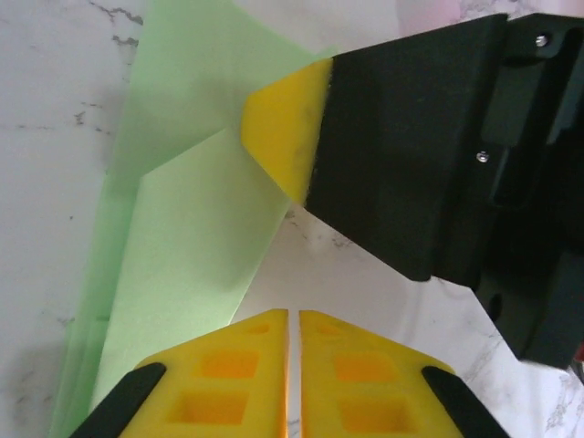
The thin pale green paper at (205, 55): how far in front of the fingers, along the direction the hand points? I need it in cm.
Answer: Estimated 5.1 centimeters.
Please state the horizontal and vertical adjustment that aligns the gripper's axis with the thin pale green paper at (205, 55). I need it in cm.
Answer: The gripper should go 2.8 centimeters to the left and 6.2 centimeters up.
